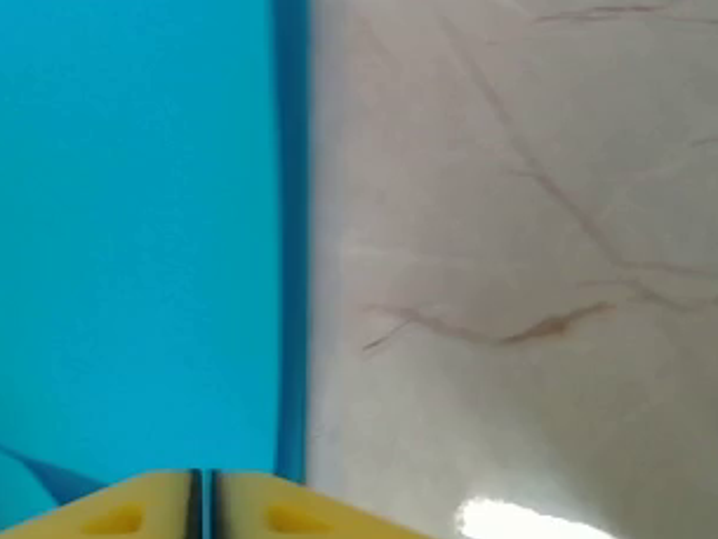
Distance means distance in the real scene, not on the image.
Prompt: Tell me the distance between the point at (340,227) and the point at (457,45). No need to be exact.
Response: 3 cm.

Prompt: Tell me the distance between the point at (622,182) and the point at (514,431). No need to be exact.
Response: 3 cm.

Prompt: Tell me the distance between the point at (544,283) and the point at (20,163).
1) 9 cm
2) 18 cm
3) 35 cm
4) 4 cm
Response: 1

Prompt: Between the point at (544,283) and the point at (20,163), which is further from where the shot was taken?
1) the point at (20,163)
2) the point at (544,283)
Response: 1

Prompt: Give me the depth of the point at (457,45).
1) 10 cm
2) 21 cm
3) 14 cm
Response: 1

